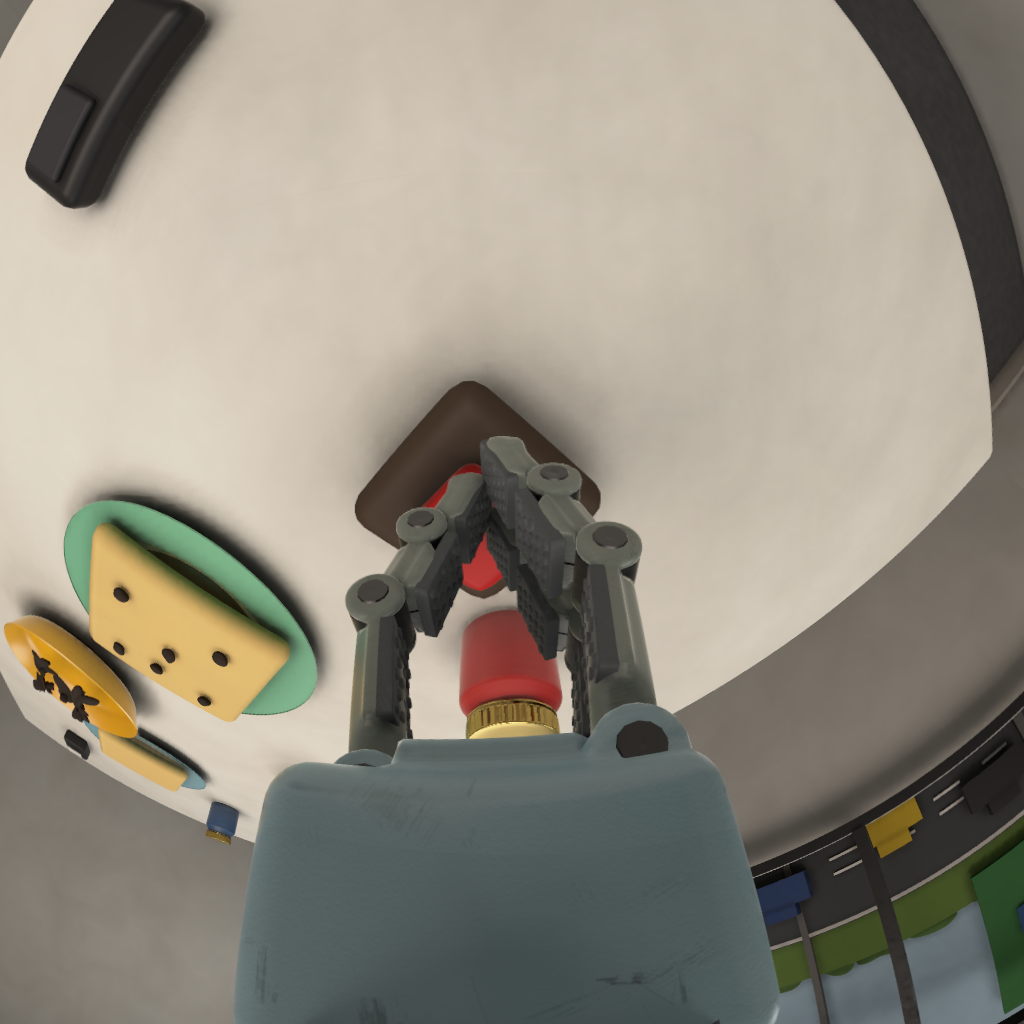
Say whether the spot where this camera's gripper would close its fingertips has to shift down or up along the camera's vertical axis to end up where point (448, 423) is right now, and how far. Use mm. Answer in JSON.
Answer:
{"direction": "up", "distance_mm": 41}

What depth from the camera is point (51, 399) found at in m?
0.200

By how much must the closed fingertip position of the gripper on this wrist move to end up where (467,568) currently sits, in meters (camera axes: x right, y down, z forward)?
(-0.015, 0.031, 0.080)

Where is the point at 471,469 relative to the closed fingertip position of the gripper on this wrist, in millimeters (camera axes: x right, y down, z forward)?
(-11, -18, 58)

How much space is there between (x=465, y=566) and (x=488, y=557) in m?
0.013

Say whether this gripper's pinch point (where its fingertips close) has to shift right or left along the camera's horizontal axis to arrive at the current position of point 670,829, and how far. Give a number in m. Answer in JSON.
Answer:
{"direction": "right", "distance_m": 0.027}

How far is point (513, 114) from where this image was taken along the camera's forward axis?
0.152 metres

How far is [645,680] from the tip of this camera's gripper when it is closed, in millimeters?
88

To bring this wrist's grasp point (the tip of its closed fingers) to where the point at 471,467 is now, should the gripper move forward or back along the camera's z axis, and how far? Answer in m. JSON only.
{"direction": "forward", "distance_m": 0.059}

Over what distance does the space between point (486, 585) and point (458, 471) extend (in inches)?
2.64

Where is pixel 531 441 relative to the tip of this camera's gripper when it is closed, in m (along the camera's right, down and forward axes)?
(0.018, -0.034, 0.072)

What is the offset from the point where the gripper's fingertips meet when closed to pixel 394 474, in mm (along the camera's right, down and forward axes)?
(-53, -18, 76)

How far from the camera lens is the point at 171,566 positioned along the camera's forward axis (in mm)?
295

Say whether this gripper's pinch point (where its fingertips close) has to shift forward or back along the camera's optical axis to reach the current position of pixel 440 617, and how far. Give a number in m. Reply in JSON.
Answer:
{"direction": "back", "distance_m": 0.036}

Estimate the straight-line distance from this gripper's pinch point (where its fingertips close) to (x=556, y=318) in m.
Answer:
0.128

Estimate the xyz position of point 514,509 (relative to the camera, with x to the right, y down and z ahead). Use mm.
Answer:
(1, -1, 124)

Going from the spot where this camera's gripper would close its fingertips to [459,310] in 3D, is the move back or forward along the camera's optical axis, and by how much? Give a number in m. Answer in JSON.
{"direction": "forward", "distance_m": 0.066}

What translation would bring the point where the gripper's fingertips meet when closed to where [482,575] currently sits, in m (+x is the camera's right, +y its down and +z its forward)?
(-0.008, 0.035, 0.084)

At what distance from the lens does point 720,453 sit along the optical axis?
0.269 m
